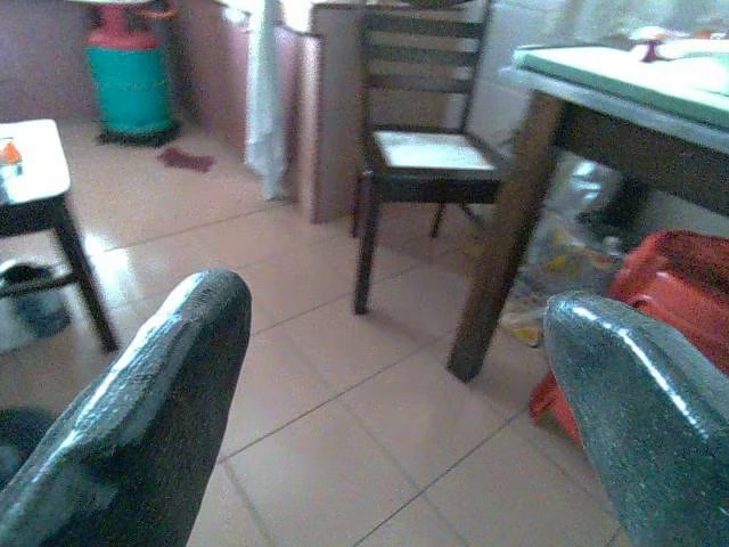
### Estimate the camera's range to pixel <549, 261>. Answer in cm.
108.5 cm.

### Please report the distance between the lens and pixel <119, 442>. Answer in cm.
5.7 cm.

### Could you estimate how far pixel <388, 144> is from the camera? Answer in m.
1.159 m.

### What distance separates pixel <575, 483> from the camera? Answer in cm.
90.9 cm.

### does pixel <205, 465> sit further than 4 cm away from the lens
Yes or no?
Yes.

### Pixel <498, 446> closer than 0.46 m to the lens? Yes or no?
No.

